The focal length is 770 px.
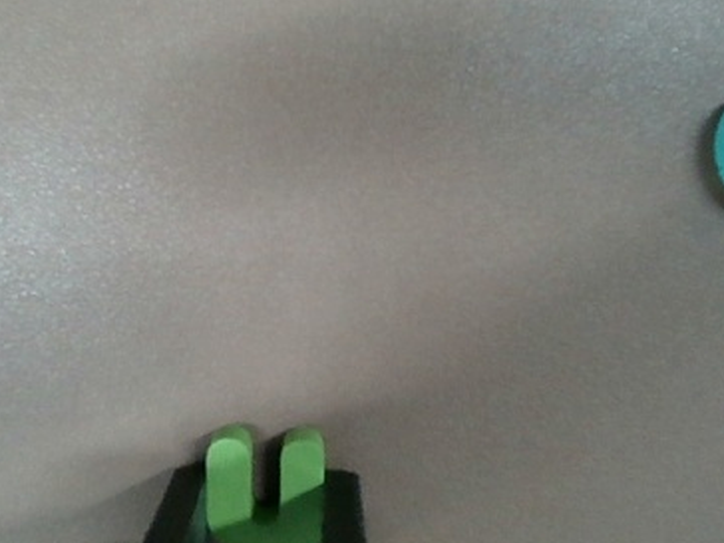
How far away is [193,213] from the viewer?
151 millimetres

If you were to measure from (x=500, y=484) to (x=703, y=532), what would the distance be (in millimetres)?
45

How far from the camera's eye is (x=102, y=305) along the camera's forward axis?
152 millimetres

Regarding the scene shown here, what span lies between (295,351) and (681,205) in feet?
0.272

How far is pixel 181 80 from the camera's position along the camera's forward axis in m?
0.147

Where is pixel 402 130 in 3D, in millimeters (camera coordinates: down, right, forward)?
(-28, 8, 152)

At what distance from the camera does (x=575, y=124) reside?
0.154 m

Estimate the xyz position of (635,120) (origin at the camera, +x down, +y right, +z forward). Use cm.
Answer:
(-3.0, 5.4, 15.5)

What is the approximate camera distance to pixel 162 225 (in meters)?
0.151

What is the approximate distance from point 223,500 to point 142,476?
21 millimetres

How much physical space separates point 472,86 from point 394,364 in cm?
5.8

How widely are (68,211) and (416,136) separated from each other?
0.070 m

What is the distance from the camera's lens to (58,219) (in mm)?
149

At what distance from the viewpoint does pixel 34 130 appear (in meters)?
0.146

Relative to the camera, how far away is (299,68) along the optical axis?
5.85 inches

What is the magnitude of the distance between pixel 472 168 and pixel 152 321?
71 millimetres

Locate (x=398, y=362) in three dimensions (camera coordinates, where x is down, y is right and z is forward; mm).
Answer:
(18, 7, 158)

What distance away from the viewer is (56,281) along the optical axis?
15.1 centimetres
